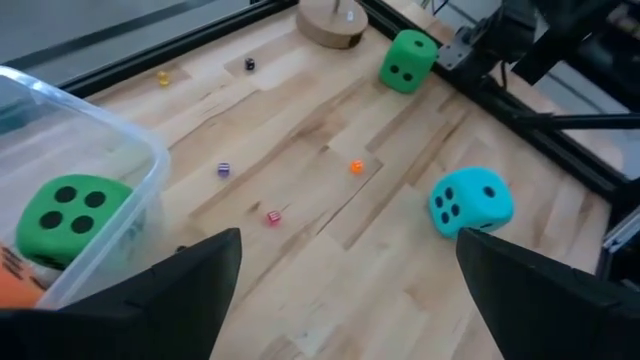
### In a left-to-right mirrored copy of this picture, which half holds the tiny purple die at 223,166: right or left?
right

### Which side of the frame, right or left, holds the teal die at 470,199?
right

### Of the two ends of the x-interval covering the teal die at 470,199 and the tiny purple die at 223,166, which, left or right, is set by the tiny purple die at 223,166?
left

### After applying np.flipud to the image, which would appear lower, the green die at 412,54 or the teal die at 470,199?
the green die

